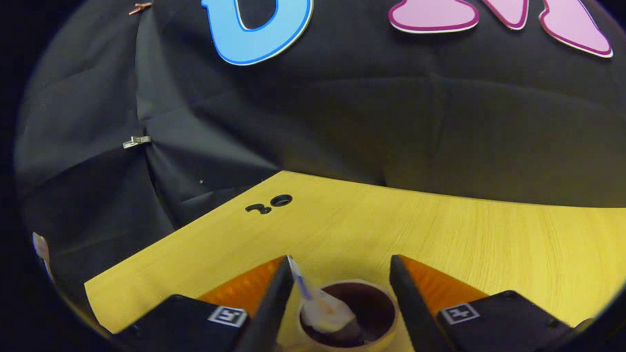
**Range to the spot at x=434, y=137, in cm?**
about 31.0 cm

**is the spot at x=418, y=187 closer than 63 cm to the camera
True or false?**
true

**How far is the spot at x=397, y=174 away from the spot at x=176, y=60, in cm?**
about 76.9 cm

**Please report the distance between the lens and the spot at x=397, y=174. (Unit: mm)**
about 409 mm

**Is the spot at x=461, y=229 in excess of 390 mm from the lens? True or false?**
false

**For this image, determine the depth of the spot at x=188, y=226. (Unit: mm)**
about 425 mm

